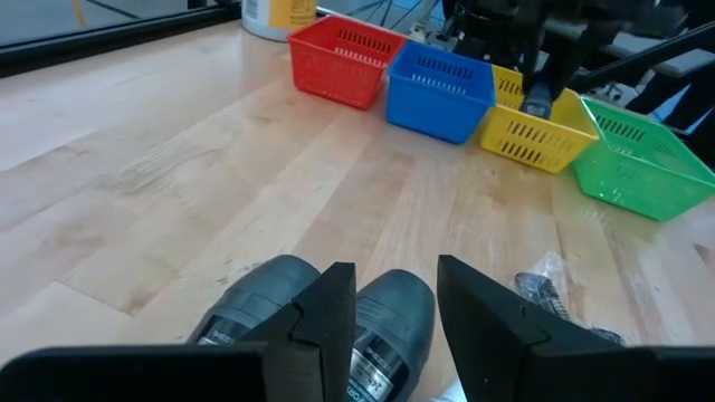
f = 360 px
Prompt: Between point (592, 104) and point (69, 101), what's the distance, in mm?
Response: 545 mm

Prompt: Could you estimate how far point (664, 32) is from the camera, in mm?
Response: 322 mm

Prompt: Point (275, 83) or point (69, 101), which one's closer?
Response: point (69, 101)

